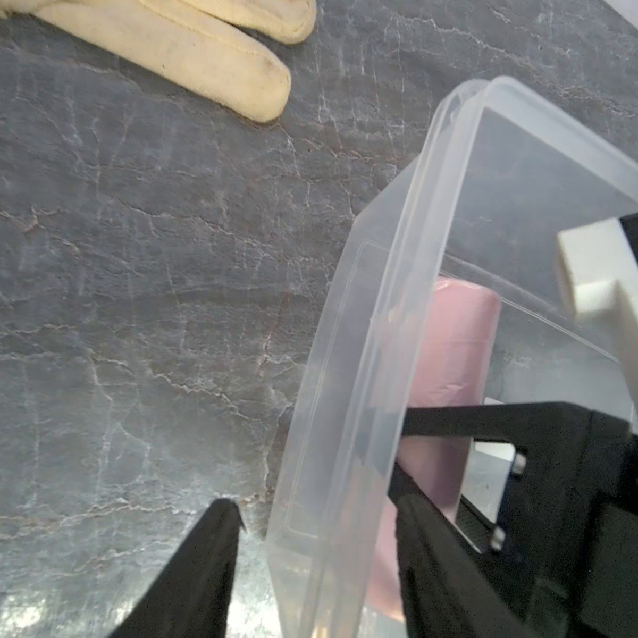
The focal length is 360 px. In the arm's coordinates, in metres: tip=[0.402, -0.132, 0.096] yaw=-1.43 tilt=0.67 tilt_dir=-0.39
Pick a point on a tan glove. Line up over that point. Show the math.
Tan glove: pixel (167, 34)
Where the gripper would land: (247, 445)
Gap right in the image ≈ -0.041 m
Gap up in the image ≈ 0.171 m
Image right, in the arm's axes = (cos(yaw), sin(yaw)) = (cos(-1.43), sin(-1.43)) = (0.140, -0.990)
Image up, in the arm's axes = (-sin(yaw), cos(yaw)) = (0.990, 0.140)
Move = gap right × image right + gap up × image up = -0.041 × (0.140, -0.990) + 0.171 × (0.990, 0.140) = (0.164, 0.065) m
Goal = tip + move = (0.402, -0.132) + (0.164, 0.065) = (0.566, -0.067) m
Length of the move = √(0.164² + 0.065²) = 0.176 m
Lined up already (within 0.02 m)? 0.176 ≥ 0.02, so no
